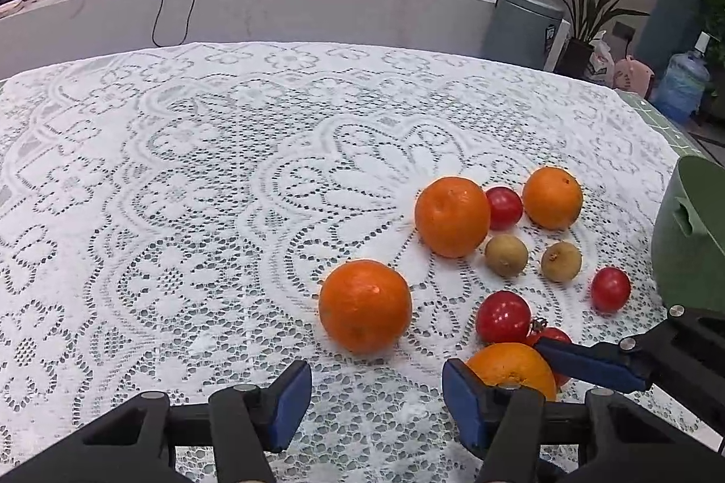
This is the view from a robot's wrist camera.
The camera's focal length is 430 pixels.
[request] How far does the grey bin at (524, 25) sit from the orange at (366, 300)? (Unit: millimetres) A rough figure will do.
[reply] 1496 mm
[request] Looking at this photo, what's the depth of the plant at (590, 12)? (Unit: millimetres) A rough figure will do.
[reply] 1518 mm
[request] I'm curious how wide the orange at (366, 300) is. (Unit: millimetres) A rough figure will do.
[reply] 42 mm
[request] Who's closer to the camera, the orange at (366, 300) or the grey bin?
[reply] the orange
